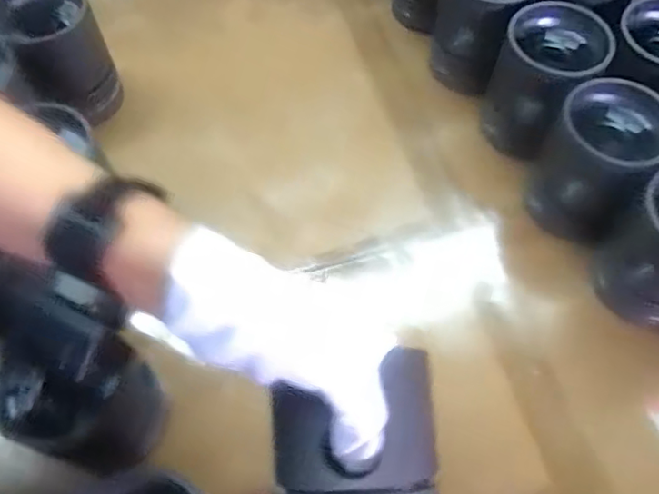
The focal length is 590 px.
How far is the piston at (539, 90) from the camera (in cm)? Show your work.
Endpoints: (597, 16), (489, 142)
Real size ≈ 15.9 cm
Size in pixels = √((597 − 489)² + (142 − 16)²) = 166 px
Depth = focal length × real size ÷ size in pixels = 590 × 15.9 ÷ 166 = 56.5 cm
